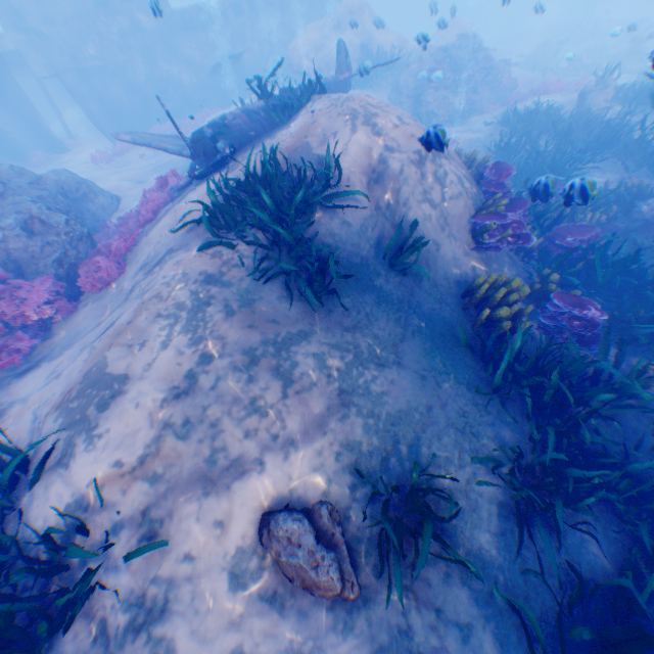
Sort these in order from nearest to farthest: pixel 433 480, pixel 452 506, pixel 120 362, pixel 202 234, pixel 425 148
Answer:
1. pixel 452 506
2. pixel 433 480
3. pixel 120 362
4. pixel 425 148
5. pixel 202 234

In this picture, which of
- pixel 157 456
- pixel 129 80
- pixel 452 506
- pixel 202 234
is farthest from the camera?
pixel 129 80

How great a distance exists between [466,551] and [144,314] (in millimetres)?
5843

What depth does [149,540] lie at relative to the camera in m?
3.88

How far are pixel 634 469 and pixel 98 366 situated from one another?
25.6ft

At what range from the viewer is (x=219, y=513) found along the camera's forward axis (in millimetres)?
3973

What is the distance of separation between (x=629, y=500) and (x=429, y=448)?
9.09 feet

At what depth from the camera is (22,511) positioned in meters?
4.45

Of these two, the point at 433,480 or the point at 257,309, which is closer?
the point at 433,480

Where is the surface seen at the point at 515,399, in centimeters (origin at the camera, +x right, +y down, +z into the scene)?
(314, 120, 545)

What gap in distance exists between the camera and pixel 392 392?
5.20 meters

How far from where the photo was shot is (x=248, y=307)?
5.36 m

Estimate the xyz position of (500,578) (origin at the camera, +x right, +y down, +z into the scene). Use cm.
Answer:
(213, 309, 402)

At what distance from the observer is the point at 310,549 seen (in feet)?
12.1

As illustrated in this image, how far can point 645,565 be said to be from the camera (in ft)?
12.9

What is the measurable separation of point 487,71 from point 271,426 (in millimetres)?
25882

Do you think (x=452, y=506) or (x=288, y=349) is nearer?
(x=452, y=506)

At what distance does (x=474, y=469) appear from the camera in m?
4.73

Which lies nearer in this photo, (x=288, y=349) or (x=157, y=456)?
(x=157, y=456)

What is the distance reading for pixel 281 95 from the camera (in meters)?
10.4

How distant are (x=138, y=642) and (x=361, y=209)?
707 centimetres

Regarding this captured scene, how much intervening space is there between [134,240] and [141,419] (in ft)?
18.8

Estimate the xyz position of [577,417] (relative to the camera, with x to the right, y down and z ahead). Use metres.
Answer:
(3.62, 1.30, 4.71)
